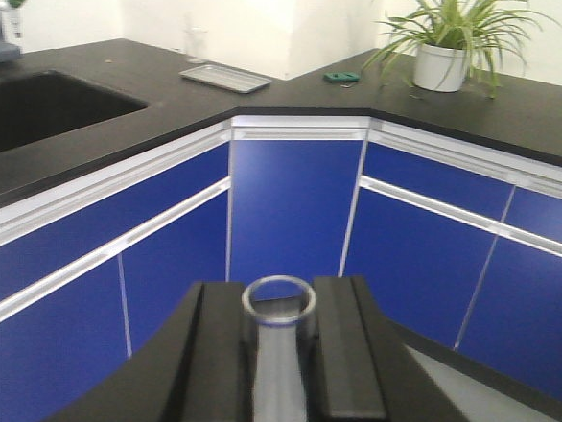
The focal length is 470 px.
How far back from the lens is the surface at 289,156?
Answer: about 1.31 m
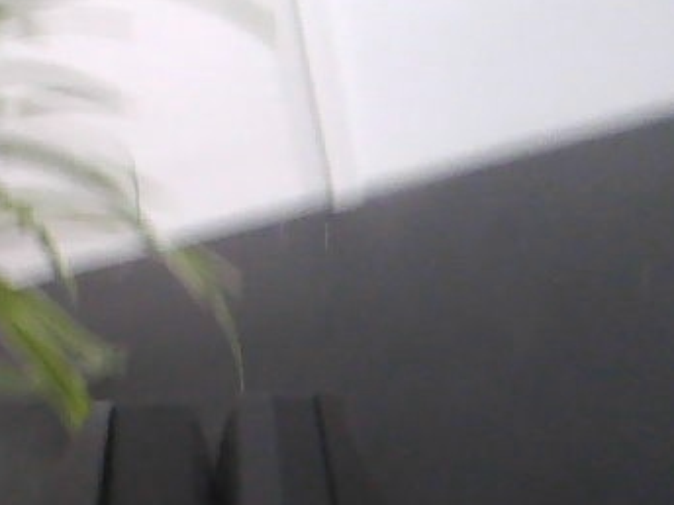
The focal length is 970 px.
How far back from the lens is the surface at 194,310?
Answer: about 0.67 m
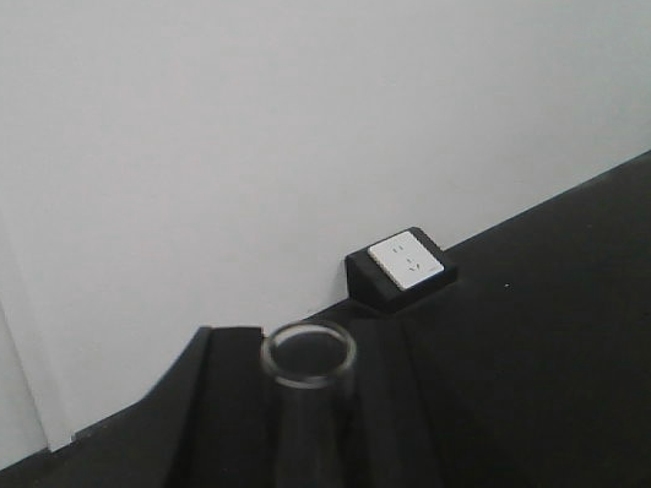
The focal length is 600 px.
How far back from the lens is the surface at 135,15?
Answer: about 0.64 m
